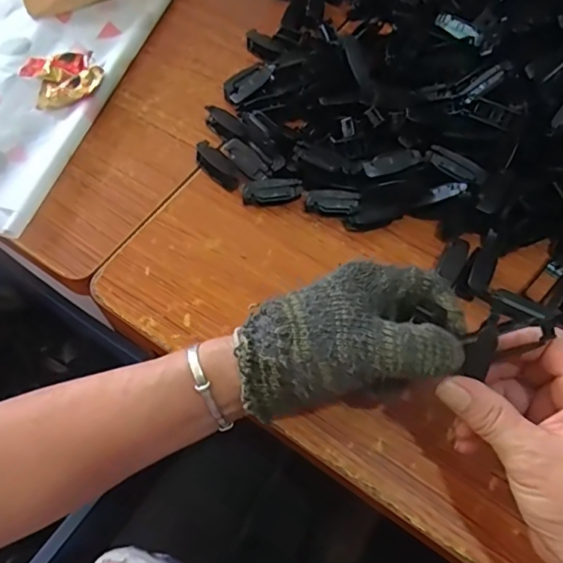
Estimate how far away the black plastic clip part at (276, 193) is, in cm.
42.7
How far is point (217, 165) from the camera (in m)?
0.434
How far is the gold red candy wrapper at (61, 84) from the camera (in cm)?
48.3
